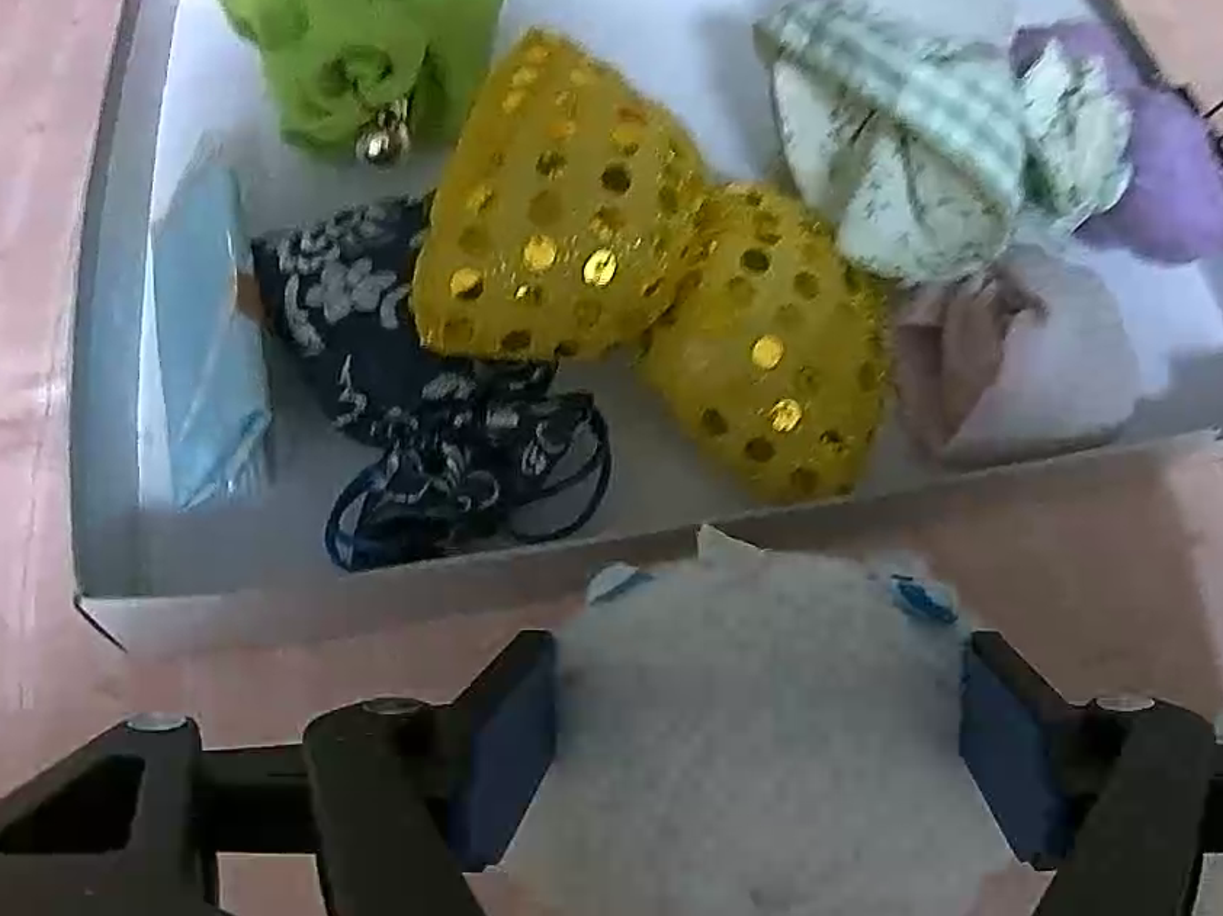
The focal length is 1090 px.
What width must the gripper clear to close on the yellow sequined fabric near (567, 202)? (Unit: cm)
5.1
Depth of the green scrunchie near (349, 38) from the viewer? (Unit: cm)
23.4
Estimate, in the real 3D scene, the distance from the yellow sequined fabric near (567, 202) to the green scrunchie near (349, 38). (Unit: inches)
3.2
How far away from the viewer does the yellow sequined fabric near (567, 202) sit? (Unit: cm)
20.5
